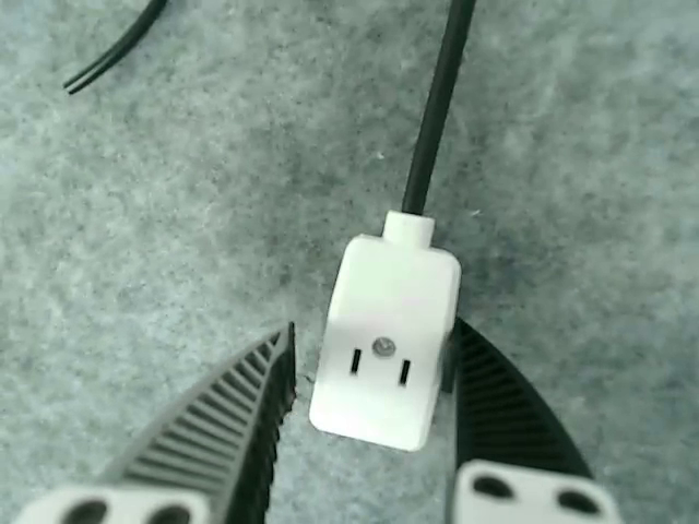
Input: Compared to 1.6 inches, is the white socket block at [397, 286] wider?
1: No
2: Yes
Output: 1: No
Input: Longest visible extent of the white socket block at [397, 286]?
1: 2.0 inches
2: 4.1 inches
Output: 1: 2.0 inches
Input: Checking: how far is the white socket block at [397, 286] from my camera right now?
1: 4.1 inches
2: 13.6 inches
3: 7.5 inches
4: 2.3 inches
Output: 1: 4.1 inches
